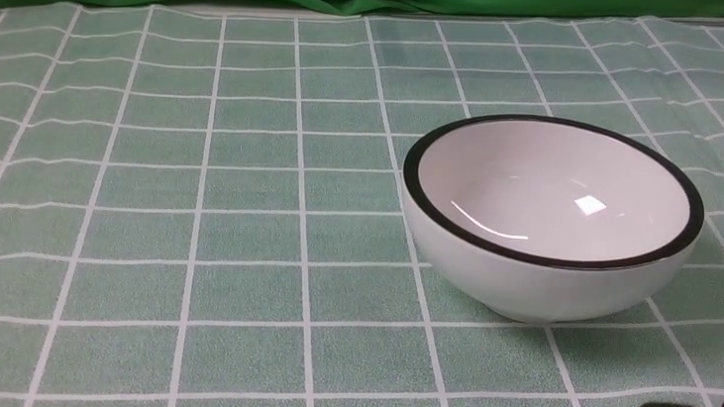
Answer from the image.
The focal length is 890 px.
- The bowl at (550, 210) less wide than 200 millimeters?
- yes
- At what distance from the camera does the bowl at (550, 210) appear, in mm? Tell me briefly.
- The depth is 382 millimeters.
